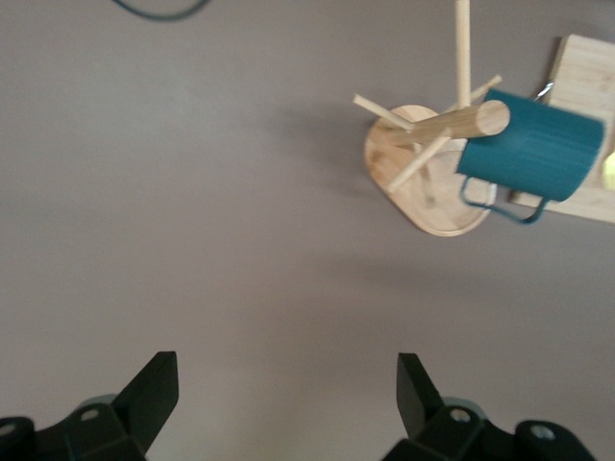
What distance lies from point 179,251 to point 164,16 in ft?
1.09

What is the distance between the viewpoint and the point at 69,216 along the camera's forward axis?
0.56m

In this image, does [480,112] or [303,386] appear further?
[303,386]

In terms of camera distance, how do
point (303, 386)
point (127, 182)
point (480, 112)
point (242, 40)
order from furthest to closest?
point (303, 386)
point (127, 182)
point (242, 40)
point (480, 112)

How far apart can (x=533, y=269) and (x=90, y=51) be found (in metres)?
0.74

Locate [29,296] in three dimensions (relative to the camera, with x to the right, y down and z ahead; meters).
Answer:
(-0.441, 0.097, 0.579)

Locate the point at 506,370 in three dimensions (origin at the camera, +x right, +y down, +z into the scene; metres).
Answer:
(0.333, 0.231, 0.628)

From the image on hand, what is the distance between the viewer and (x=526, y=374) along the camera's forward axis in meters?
0.63

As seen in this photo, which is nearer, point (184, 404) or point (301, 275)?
point (301, 275)

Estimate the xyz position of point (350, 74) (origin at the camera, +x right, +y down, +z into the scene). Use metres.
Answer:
(0.056, -0.228, 0.528)

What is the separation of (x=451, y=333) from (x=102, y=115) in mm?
632

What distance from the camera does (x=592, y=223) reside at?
58.1 centimetres

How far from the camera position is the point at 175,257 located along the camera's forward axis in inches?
22.57

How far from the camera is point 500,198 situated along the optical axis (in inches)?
22.43

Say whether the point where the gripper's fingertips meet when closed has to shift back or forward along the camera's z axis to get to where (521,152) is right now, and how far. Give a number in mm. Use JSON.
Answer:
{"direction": "forward", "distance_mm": 125}

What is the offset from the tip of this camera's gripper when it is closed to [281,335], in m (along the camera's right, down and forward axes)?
(-0.038, 0.102, 0.440)

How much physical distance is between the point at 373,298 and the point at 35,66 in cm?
59.4

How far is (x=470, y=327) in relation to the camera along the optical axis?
610 mm

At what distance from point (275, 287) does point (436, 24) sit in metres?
0.45

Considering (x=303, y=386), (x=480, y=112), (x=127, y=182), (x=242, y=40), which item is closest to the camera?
(x=480, y=112)

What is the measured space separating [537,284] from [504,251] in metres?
0.08

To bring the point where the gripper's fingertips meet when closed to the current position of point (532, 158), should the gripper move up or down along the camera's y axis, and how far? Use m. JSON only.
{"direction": "up", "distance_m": 0.122}

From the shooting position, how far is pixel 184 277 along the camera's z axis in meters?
0.58

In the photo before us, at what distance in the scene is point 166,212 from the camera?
55.9 centimetres

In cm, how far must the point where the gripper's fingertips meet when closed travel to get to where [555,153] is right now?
26.6

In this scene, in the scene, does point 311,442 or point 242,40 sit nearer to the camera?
point 242,40

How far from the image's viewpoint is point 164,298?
0.59 meters
